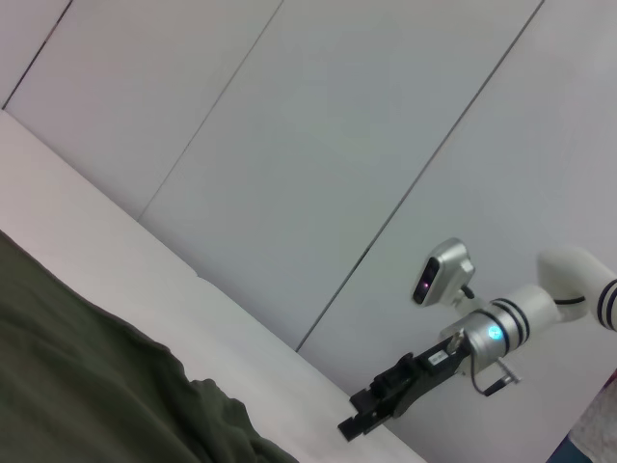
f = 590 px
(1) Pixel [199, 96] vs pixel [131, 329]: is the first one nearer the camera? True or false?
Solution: False.
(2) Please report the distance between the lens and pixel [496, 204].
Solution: 87.2 centimetres.
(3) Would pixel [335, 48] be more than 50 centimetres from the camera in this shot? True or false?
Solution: True.
